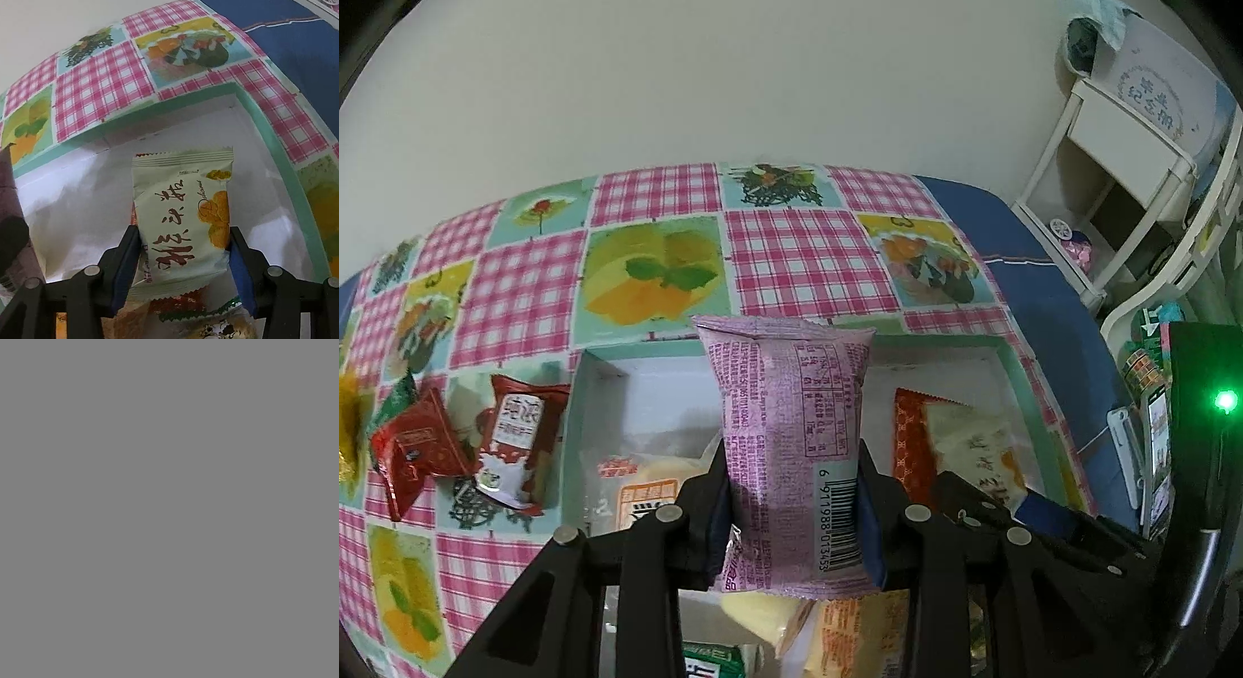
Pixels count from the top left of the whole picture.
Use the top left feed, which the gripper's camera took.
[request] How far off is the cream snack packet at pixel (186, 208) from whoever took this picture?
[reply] 11.2 centimeters
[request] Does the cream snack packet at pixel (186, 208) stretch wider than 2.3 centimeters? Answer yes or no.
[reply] yes
